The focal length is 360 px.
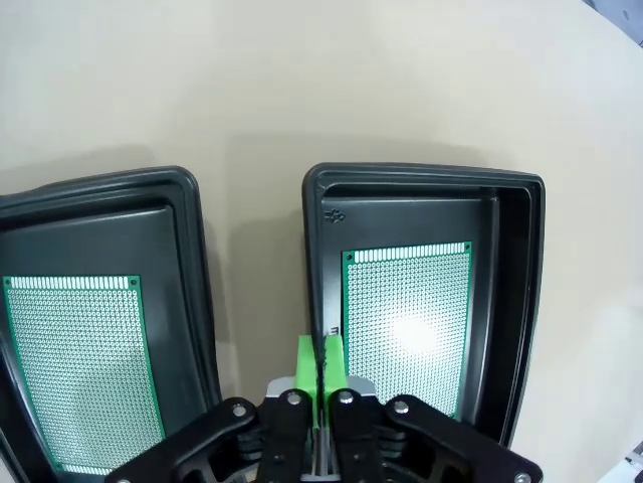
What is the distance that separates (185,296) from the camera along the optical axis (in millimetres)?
155

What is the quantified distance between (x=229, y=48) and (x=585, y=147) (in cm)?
26.1

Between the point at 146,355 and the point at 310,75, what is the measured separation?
0.517 feet

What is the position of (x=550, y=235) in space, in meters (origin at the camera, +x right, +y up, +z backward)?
(0.160, 0.007, -0.219)

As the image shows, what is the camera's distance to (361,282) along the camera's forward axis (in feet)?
0.535

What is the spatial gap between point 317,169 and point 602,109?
279 mm

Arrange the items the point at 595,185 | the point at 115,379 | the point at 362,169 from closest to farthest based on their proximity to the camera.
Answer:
the point at 362,169
the point at 115,379
the point at 595,185

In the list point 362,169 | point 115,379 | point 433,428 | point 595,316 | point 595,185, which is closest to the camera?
point 433,428

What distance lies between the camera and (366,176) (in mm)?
131

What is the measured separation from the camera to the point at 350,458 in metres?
0.081

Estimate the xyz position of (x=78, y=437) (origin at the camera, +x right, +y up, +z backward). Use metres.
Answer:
(-0.136, -0.106, -0.149)

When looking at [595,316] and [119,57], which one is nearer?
[119,57]

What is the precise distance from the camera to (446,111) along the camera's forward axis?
185mm

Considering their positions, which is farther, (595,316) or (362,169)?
(595,316)

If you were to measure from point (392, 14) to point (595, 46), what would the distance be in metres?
0.220

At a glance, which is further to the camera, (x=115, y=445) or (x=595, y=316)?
(x=595, y=316)

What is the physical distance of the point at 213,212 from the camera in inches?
6.28

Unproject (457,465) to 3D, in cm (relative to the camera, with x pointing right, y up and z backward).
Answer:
(3.5, -5.7, -7.7)

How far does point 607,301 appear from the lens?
0.837 feet

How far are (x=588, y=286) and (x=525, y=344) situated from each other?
0.443ft

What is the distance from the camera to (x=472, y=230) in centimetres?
17.6

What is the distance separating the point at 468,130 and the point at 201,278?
163mm

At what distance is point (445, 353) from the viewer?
0.180m
